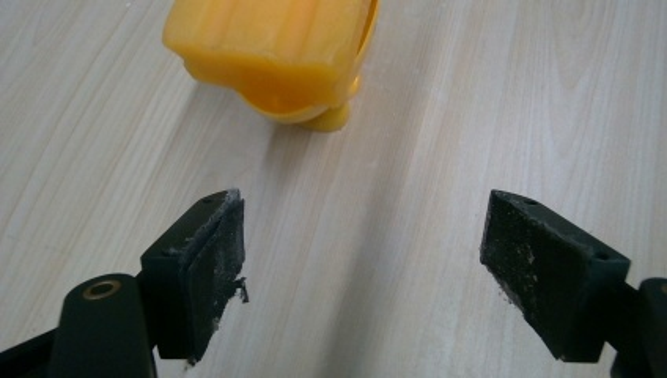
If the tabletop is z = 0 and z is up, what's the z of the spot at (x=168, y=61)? It's 0.0 centimeters up.
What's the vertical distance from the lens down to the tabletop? It's 18.6 centimeters up.
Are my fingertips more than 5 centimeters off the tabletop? yes
